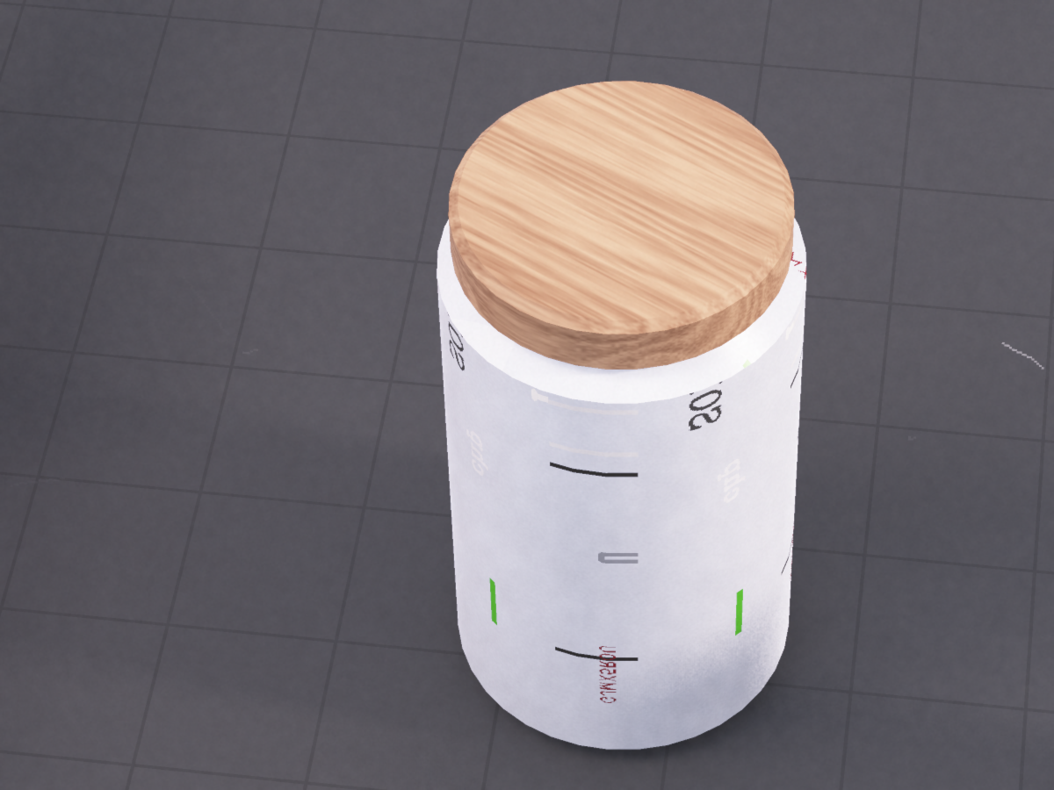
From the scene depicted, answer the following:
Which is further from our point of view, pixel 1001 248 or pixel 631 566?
pixel 1001 248

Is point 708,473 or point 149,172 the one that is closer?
point 708,473

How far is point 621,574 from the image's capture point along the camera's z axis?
32.18 inches

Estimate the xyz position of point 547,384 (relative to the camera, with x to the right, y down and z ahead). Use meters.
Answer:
(0.004, -0.002, 0.775)

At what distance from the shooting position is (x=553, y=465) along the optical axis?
0.79 meters

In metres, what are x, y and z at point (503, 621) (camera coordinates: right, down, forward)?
(-0.005, 0.051, 0.849)

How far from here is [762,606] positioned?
2.795ft

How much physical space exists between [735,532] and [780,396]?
0.04 metres

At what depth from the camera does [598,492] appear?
0.80 meters

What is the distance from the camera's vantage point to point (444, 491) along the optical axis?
3.039ft

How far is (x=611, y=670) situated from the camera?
0.84 m

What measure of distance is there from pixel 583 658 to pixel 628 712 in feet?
0.07

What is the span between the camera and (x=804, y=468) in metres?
0.93

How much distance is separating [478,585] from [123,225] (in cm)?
18.7

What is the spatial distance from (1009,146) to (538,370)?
261 mm

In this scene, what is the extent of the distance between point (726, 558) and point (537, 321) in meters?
0.09

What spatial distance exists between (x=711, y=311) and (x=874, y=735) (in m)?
0.15

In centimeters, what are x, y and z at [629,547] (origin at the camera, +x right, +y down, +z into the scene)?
(2.2, 3.3, 81.0)

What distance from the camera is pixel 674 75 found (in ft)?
3.34

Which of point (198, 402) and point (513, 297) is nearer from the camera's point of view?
point (513, 297)

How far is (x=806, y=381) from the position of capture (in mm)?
946
